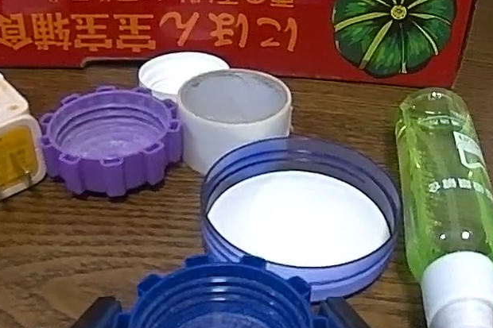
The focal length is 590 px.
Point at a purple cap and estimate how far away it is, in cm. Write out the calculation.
Location: (112, 143)
Endpoints: (43, 151), (181, 133)
Apparent span = sqrt((181 - 43)**2 + (151 - 133)**2) = 139 px
True span ~ 5.2 cm
Depth = focal length * true span / apparent span = 590 * 5.2 / 139 = 22.1 cm
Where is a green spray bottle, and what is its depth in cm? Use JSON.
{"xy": [446, 179], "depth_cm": 18.2}
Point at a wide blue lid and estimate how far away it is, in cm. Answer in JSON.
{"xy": [299, 218], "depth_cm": 20.7}
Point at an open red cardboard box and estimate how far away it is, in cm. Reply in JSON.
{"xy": [172, 12], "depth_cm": 27.7}
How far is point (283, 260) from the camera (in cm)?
19.0
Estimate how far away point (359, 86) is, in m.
0.290
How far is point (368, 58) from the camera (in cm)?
28.3
